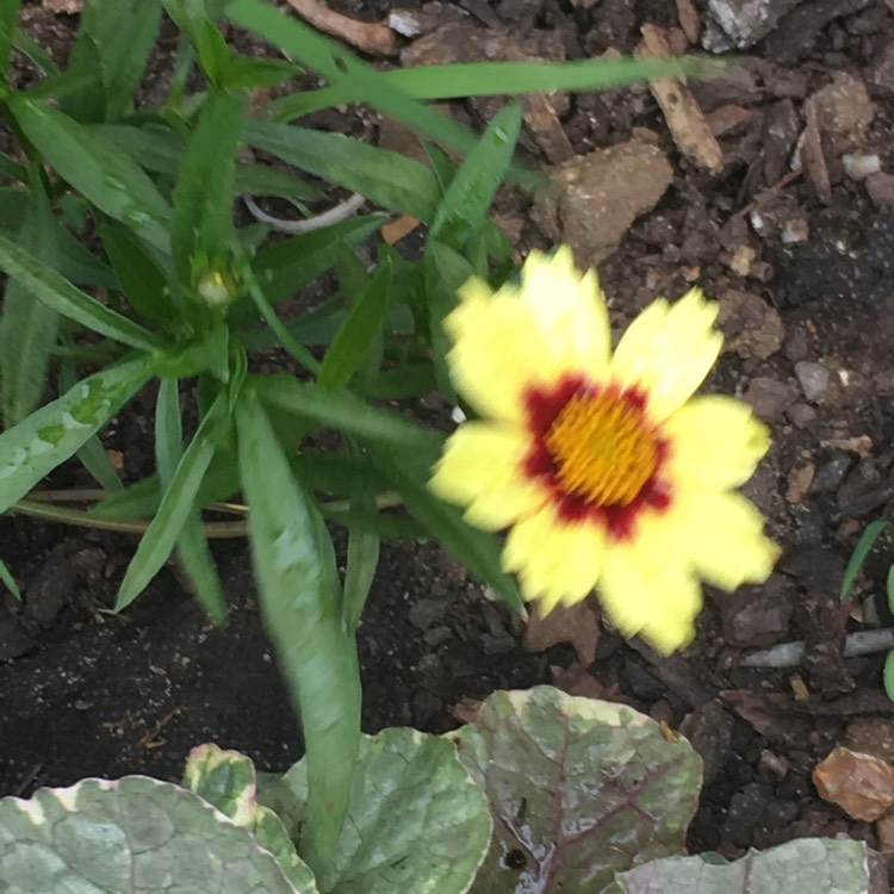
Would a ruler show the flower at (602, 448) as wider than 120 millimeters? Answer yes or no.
no

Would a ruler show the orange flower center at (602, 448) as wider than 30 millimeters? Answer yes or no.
no

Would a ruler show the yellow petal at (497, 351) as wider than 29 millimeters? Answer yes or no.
no

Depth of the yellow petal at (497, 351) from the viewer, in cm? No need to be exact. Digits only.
20

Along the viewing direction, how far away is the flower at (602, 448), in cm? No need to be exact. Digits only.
22

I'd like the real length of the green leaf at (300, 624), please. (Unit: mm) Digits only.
59

